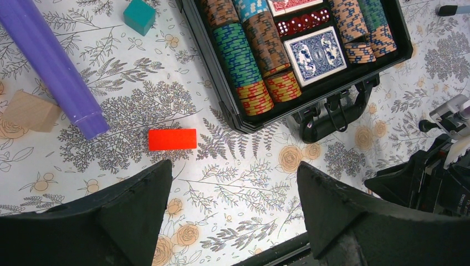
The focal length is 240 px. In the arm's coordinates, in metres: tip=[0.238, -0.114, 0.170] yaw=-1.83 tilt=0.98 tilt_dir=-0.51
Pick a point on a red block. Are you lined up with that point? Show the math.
Red block: at (167, 139)
Spot straight below the gripper: (190, 157)
Offset right in the picture ~ -0.030 m
Offset up in the picture ~ 0.022 m
Picture right, in the arm's axes = (cos(yaw), sin(yaw)) = (cos(-1.83), sin(-1.83)) = (-0.256, -0.967)
Picture up, in the arm's axes = (-sin(yaw), cos(yaw)) = (0.967, -0.256)
Move = offset right * picture right + offset up * picture up = -0.030 * (-0.256, -0.967) + 0.022 * (0.967, -0.256) = (0.029, 0.023) m
New position = tip + move = (0.238, -0.114) + (0.029, 0.023) = (0.267, -0.091) m
Distance to move = sqrt(0.029**2 + 0.023**2) = 0.037 m
Lined up (within 0.02 m)? 0.037 >= 0.02, so no
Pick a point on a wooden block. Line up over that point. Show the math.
Wooden block: at (31, 113)
Spot straight below the gripper: (190, 157)
Offset right in the picture ~ -0.153 m
Offset up in the picture ~ 0.044 m
Picture right, in the arm's axes = (cos(yaw), sin(yaw)) = (cos(-1.83), sin(-1.83)) = (-0.256, -0.967)
Picture up, in the arm's axes = (-sin(yaw), cos(yaw)) = (0.967, -0.256)
Move = offset right * picture right + offset up * picture up = -0.153 * (-0.256, -0.967) + 0.044 * (0.967, -0.256) = (0.082, 0.137) m
New position = tip + move = (0.238, -0.114) + (0.082, 0.137) = (0.320, 0.023) m
Distance to move = sqrt(0.082**2 + 0.137**2) = 0.160 m
Lined up already (within 0.02 m)? 0.160 >= 0.02, so no
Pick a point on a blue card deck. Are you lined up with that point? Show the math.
Blue card deck: at (313, 49)
Spot straight below the gripper: (190, 157)
Offset right in the picture ~ 0.166 m
Offset up in the picture ~ 0.152 m
Picture right, in the arm's axes = (cos(yaw), sin(yaw)) = (cos(-1.83), sin(-1.83)) = (-0.256, -0.967)
Picture up, in the arm's axes = (-sin(yaw), cos(yaw)) = (0.967, -0.256)
Move = offset right * picture right + offset up * picture up = 0.166 * (-0.256, -0.967) + 0.152 * (0.967, -0.256) = (0.104, -0.199) m
New position = tip + move = (0.238, -0.114) + (0.104, -0.199) = (0.342, -0.313) m
Distance to move = sqrt(0.104**2 + (-0.199)**2) = 0.225 m
Lined up (within 0.02 m)? 0.225 >= 0.02, so no
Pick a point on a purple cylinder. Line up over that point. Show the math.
Purple cylinder: at (23, 22)
Spot straight below the gripper: (190, 157)
Offset right in the picture ~ -0.161 m
Offset up in the picture ~ 0.127 m
Picture right, in the arm's axes = (cos(yaw), sin(yaw)) = (cos(-1.83), sin(-1.83)) = (-0.256, -0.967)
Picture up, in the arm's axes = (-sin(yaw), cos(yaw)) = (0.967, -0.256)
Move = offset right * picture right + offset up * picture up = -0.161 * (-0.256, -0.967) + 0.127 * (0.967, -0.256) = (0.164, 0.123) m
New position = tip + move = (0.238, -0.114) + (0.164, 0.123) = (0.402, 0.009) m
Distance to move = sqrt(0.164**2 + 0.123**2) = 0.205 m
Lined up already (within 0.02 m)? 0.205 >= 0.02, so no
